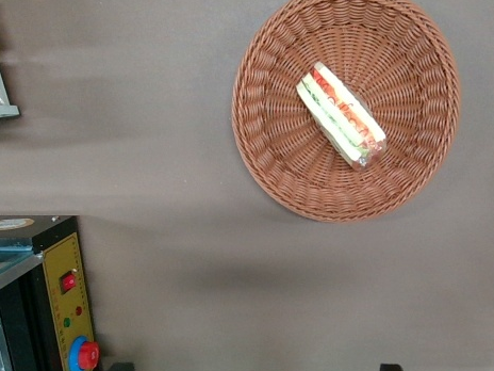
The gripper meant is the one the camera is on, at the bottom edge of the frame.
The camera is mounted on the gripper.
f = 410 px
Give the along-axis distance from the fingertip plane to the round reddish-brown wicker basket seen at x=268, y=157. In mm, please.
Roughly 435 mm ahead of the tips.
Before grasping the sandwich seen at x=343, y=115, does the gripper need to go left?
No
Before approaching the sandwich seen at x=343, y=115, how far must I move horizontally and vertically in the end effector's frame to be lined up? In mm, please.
You'd move 76 mm right and 141 mm up.
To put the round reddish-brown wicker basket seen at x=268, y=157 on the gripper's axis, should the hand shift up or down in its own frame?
The gripper should go up.
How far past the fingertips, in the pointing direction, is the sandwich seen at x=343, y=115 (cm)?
It's 35.6 cm.
